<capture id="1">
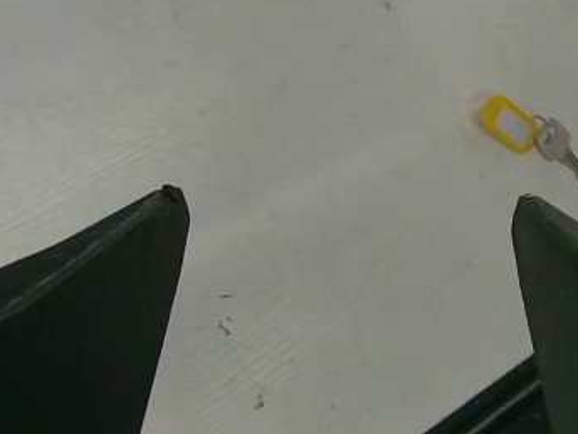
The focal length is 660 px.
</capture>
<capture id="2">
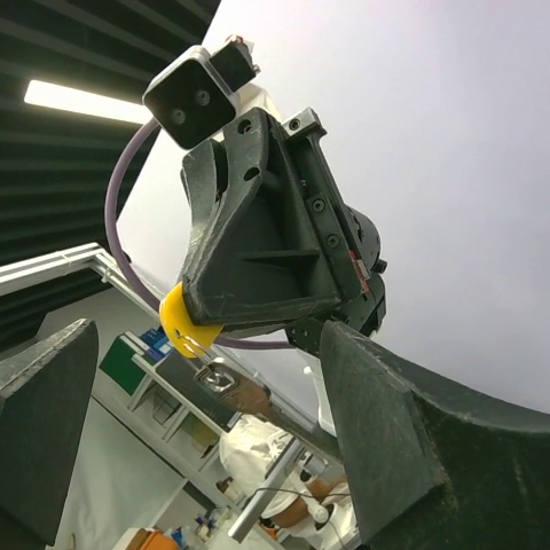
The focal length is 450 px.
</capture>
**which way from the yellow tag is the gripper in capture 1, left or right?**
Left

